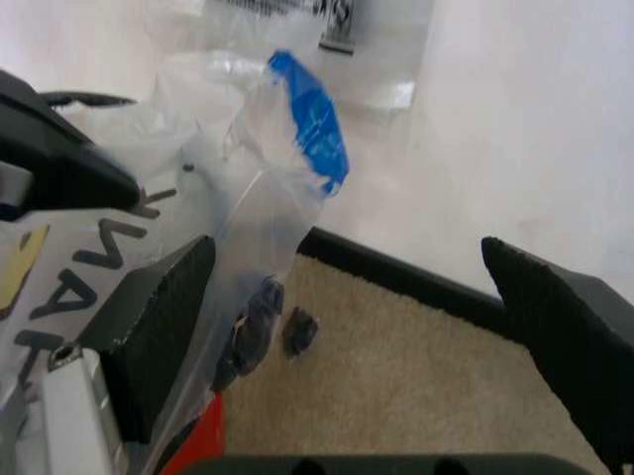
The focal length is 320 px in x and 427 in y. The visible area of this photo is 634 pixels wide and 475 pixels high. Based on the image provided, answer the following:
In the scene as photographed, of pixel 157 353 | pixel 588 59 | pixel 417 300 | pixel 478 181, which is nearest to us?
pixel 157 353

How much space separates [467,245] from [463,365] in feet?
0.433

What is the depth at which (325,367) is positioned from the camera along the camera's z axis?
441mm

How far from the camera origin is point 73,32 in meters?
0.475

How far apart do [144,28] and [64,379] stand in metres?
0.467

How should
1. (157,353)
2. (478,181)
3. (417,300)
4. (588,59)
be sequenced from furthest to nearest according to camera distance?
(417,300)
(478,181)
(588,59)
(157,353)

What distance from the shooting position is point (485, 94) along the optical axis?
0.327 metres

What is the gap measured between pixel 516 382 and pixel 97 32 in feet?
2.318

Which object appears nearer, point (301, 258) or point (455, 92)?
point (455, 92)

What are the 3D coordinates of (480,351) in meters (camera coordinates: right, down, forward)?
(0.248, 0.122, 0.468)

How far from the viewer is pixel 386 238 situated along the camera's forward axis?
1.526 ft

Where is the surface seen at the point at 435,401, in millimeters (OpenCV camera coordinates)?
(164, 160, 425)

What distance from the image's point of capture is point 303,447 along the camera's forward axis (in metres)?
0.387

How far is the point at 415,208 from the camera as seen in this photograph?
1.389 ft

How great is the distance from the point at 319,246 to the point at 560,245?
31.7 centimetres

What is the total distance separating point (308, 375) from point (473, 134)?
301mm

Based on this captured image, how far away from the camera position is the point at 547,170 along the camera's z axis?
1.124 feet

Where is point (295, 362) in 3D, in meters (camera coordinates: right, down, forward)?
(-0.023, 0.125, 0.441)

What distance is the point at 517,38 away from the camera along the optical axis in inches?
11.62

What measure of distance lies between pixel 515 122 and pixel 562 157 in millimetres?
57

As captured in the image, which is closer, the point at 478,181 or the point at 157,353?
the point at 157,353

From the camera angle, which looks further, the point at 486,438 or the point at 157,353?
the point at 486,438

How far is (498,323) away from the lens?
470 millimetres
